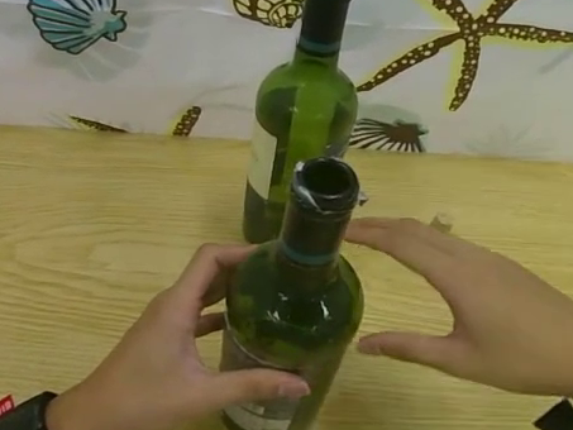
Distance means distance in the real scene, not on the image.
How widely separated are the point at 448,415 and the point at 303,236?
29.0cm

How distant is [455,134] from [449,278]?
0.356 m

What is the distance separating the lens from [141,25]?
535 mm

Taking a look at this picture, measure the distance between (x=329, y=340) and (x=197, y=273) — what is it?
8.3 cm

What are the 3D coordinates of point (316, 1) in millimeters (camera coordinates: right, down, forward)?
(19, -143, 375)

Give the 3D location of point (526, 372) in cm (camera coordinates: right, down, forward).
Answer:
(11.9, 8.6, 33.9)

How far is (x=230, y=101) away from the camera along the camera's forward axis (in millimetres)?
612

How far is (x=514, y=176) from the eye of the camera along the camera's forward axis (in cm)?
70.3

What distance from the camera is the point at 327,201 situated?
0.869 feet

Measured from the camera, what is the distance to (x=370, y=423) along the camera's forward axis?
19.64 inches

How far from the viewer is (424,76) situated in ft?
1.916

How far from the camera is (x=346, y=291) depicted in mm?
350

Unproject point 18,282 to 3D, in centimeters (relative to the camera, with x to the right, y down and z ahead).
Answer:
(-23.2, 6.5, 54.4)

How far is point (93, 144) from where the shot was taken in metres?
0.659

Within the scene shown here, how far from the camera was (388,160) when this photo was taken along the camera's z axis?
687mm

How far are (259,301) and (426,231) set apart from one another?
0.345 ft

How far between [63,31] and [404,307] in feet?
1.309
